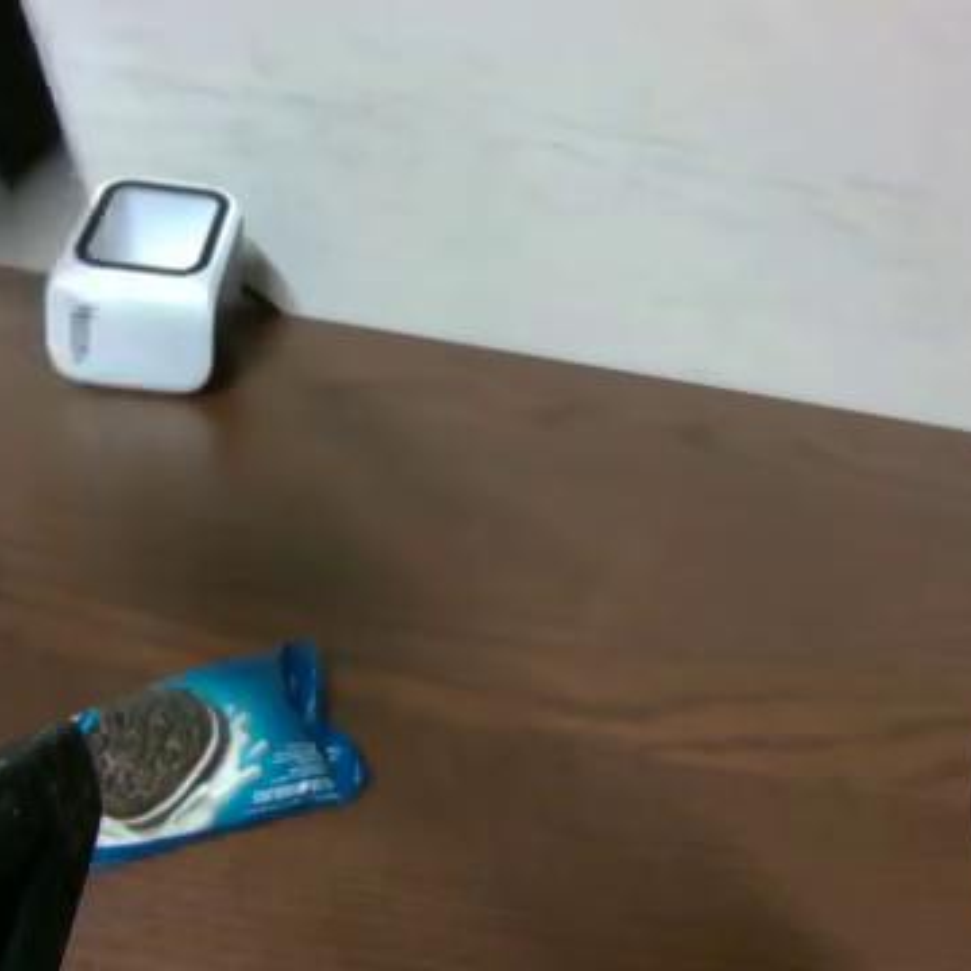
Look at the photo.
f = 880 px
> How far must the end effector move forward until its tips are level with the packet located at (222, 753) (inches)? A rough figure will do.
about 5 in
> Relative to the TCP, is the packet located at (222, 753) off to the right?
no
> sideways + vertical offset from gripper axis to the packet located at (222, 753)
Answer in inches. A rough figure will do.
3 in to the left, 4 in down
